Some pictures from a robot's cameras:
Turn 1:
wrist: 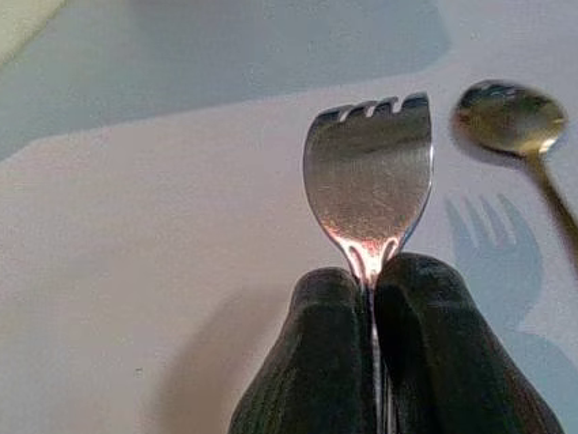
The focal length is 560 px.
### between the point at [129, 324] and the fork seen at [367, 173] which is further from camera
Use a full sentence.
In terms of distance to the camera, between the point at [129, 324] and the fork seen at [367, 173] the larger belongs to the point at [129, 324].

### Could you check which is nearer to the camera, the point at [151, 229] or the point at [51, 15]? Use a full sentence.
Looking at the point at [151, 229] and the point at [51, 15], the camera sits closer to the point at [151, 229].

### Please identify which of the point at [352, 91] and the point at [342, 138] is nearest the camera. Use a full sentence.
Measured from the camera, the closer of the point at [352, 91] and the point at [342, 138] is the point at [342, 138].

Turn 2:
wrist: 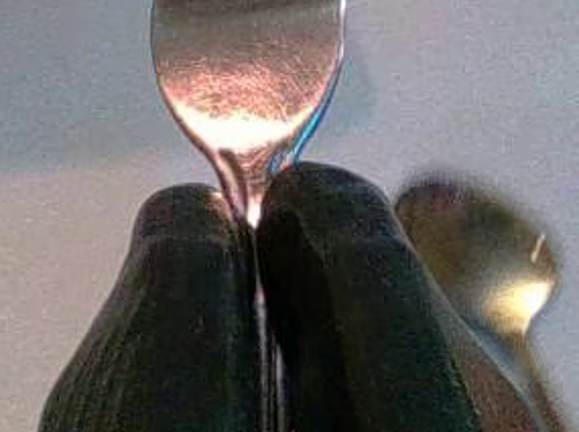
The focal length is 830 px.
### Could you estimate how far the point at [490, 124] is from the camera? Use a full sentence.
The camera is separated from the point at [490, 124] by 28.6 cm.

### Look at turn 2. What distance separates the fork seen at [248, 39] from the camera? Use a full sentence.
The fork seen at [248, 39] lies at roughly 12.3 cm from the camera.

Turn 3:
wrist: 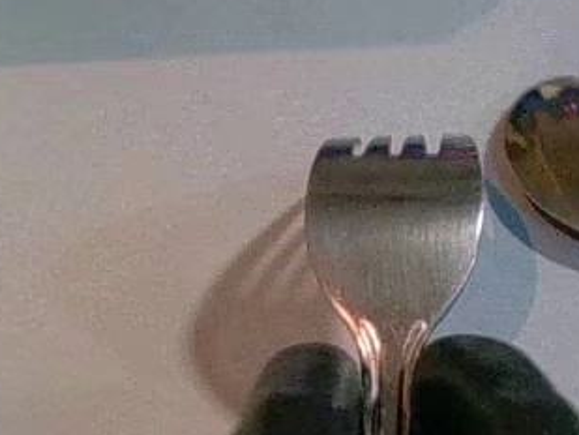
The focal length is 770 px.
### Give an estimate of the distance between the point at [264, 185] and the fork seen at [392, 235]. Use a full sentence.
The distance from the point at [264, 185] to the fork seen at [392, 235] is 4.8 cm.

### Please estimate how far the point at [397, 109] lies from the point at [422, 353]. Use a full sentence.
Measured point to point, the point at [397, 109] and the point at [422, 353] are 9.0 cm apart.

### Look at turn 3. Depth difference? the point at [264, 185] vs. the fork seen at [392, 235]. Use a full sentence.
The camera's distance to the point at [264, 185] is greater than its distance to the fork seen at [392, 235] by 4.2 cm.

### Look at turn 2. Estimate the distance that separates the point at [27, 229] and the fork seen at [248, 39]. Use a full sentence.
distance from the point at [27, 229] to the fork seen at [248, 39] is roughly 16.0 cm

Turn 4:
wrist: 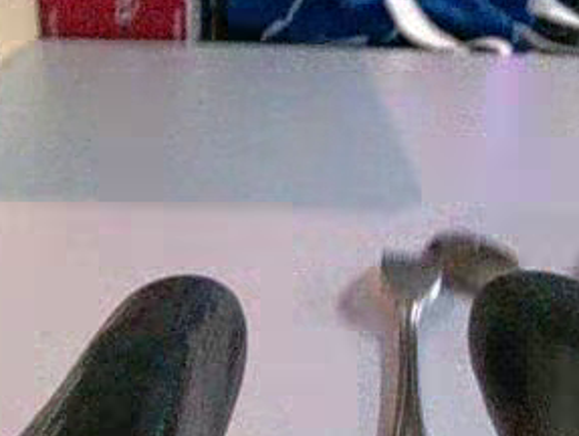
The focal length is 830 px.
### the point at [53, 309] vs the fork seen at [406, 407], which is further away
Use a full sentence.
From the camera's viewpoint, the farther of the point at [53, 309] and the fork seen at [406, 407] is the point at [53, 309].

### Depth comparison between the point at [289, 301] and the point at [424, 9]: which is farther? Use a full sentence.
Between the point at [289, 301] and the point at [424, 9], the more distant from the lens is the point at [424, 9].

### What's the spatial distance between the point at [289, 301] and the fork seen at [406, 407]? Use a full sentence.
The segment joining the point at [289, 301] and the fork seen at [406, 407] has a length of 8.2 cm.

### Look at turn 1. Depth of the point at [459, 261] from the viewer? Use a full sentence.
The image puts the point at [459, 261] at a depth of 16.4 cm.

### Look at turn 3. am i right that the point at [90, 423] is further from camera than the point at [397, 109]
no

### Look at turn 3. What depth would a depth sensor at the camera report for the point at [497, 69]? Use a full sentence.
The image puts the point at [497, 69] at a depth of 18.6 cm.

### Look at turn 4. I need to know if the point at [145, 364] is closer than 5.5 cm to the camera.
no

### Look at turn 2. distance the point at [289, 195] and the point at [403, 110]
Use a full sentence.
The 3D distance between the point at [289, 195] and the point at [403, 110] comes to 21.2 cm.

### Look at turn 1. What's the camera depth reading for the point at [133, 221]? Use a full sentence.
Seen from the camera, the point at [133, 221] lies at a depth of 22.7 cm.

